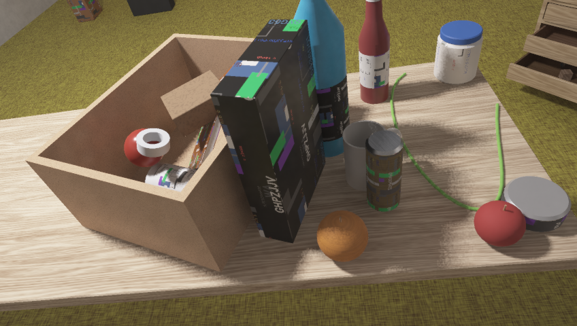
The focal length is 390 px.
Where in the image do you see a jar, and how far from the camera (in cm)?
(458, 51), 77.9 cm

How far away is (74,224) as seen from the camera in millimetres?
720

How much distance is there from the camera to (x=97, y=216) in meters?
0.643

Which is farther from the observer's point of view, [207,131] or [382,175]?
[207,131]

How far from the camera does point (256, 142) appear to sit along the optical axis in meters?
0.472

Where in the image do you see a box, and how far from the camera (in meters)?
(274, 125), 0.482 meters

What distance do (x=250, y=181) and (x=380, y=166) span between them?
0.186m

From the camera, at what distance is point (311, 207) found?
661 mm

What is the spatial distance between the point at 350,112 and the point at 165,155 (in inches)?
15.71

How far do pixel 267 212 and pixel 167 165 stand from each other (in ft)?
0.753

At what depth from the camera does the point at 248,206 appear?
2.107 feet

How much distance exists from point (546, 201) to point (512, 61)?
1.666 meters

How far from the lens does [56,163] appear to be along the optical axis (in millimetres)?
578

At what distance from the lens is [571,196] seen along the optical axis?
52.74 inches

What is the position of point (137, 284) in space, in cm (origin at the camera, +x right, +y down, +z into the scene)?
(-23.5, 19.0, 60.7)

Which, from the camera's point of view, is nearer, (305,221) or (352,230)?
(352,230)

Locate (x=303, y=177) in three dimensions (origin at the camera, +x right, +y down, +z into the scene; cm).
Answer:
(2.3, 2.3, 61.6)

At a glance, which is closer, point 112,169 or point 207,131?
point 207,131

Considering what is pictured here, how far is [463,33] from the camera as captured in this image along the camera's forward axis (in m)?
0.774
